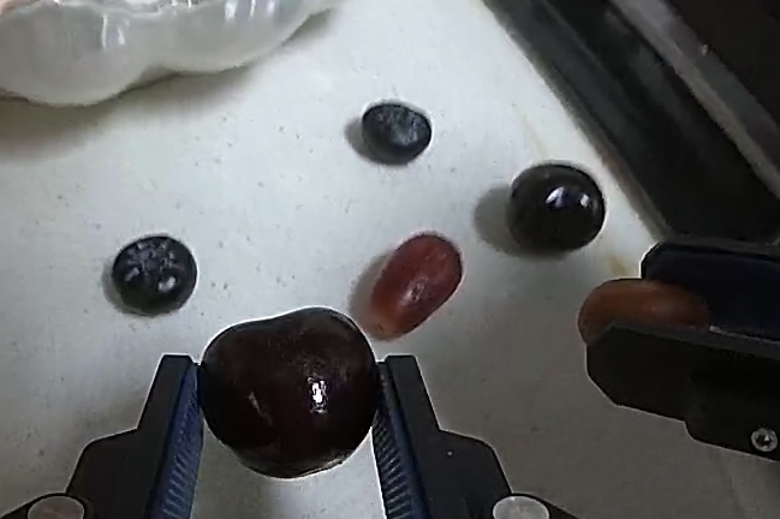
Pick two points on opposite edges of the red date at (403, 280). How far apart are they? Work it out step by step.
True size ≈ 2.0 cm
Edge pixels: (382, 259), (435, 313)
Size in the image = √((435 - 382)² + (313 - 259)²) = 76 px
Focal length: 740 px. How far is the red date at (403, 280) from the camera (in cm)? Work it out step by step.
Depth = focal length × true size / size in the image = 740 × 2.0 / 76 = 19.5 cm
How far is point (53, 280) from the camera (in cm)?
19.6
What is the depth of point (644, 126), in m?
0.244
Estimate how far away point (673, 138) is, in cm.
24.0
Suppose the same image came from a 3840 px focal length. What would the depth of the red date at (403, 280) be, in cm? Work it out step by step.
Depth = focal length × true size / size in the image = 3840 × 2.0 / 76 = 101.1 cm
